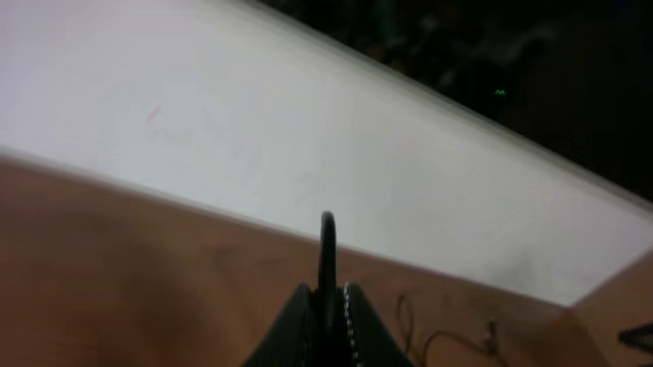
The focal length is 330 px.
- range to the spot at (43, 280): 43.4 cm
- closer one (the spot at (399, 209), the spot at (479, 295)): The spot at (399, 209)
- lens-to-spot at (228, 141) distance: 58.0 cm
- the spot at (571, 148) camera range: 78.6 cm
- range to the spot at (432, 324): 70.9 cm
